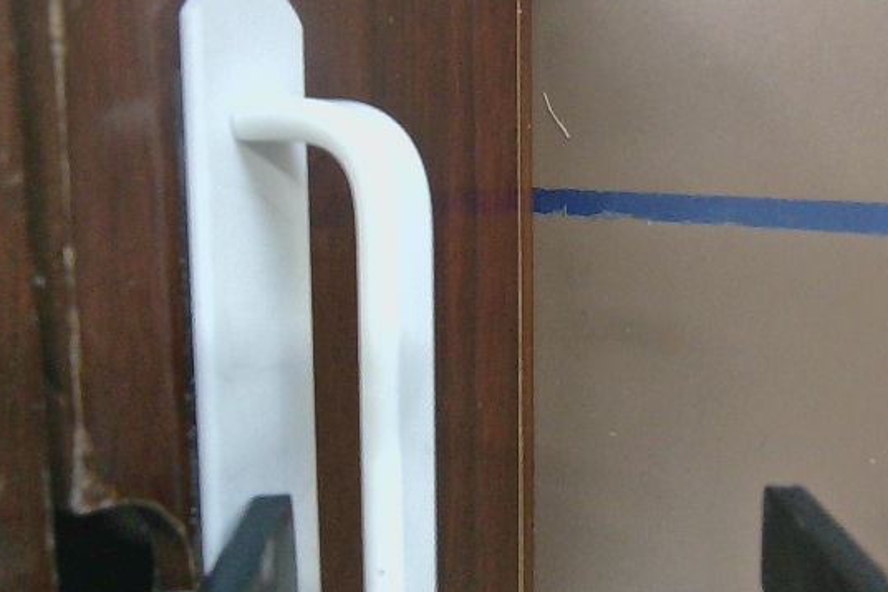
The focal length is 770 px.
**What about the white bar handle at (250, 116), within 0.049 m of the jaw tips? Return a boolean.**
False

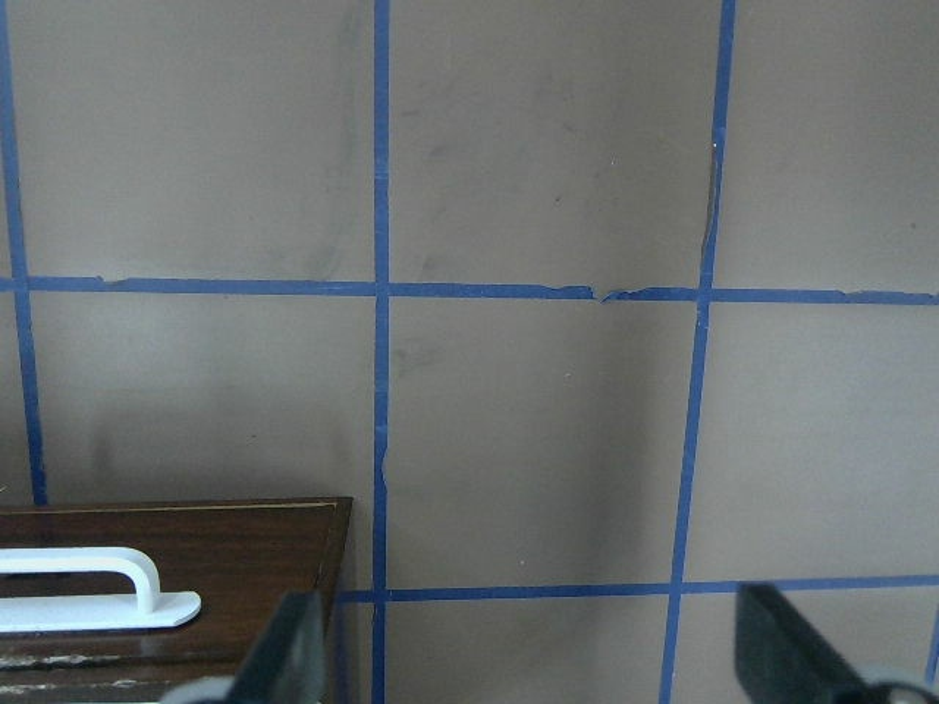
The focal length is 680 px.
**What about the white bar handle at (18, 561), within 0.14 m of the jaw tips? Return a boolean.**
False

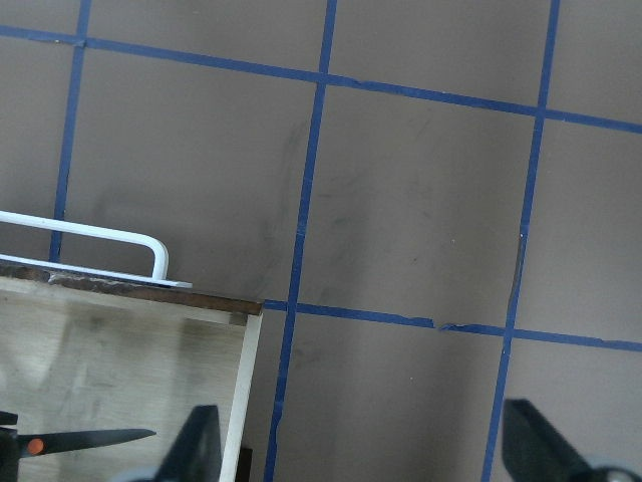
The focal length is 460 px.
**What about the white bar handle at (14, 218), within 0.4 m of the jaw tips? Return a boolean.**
True

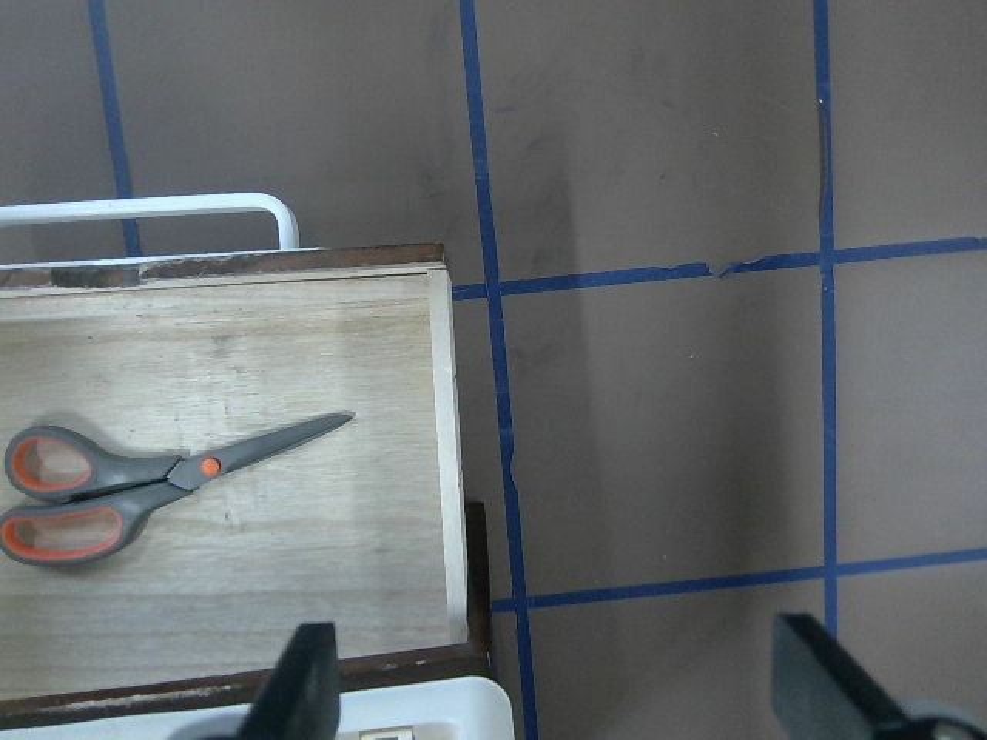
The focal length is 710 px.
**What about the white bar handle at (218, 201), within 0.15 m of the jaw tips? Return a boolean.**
False

